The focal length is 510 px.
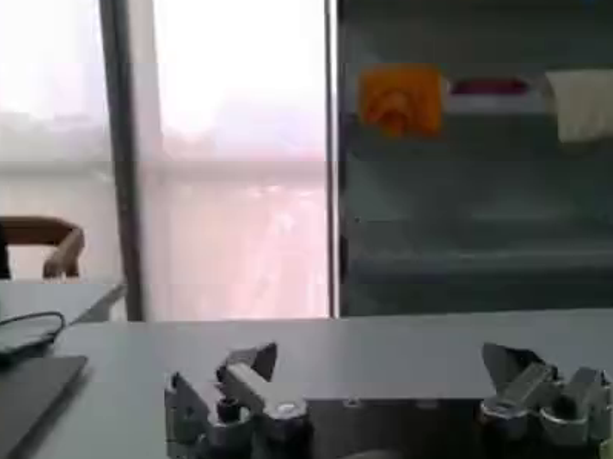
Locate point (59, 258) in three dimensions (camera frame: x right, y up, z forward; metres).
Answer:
(-0.618, -0.073, 1.327)

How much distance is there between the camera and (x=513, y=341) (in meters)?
0.541

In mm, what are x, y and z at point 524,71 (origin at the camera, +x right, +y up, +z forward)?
(658, 477, 1471)

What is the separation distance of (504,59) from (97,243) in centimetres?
148.3

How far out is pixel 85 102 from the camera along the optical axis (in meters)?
1.755

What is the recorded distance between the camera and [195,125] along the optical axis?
173.3 cm

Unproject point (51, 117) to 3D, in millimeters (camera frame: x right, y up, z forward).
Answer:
(-850, 376, 1771)

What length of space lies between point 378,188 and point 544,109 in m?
0.536

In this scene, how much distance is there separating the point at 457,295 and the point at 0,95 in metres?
1.630

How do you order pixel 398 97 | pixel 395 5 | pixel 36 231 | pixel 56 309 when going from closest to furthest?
pixel 56 309 → pixel 398 97 → pixel 395 5 → pixel 36 231

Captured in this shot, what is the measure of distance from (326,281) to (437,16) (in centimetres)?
92.8

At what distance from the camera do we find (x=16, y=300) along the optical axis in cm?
73.5

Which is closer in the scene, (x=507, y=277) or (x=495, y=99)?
(x=495, y=99)

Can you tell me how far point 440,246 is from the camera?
1246 mm

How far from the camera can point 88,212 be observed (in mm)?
1824

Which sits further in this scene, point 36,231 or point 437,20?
point 36,231

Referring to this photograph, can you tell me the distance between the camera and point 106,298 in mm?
753

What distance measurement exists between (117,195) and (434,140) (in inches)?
42.17

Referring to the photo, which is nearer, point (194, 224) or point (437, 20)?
point (437, 20)

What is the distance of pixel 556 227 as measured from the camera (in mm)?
1401

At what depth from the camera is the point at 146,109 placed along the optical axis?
68.41 inches

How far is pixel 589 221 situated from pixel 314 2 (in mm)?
1105

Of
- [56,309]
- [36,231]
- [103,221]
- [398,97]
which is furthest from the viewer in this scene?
[103,221]
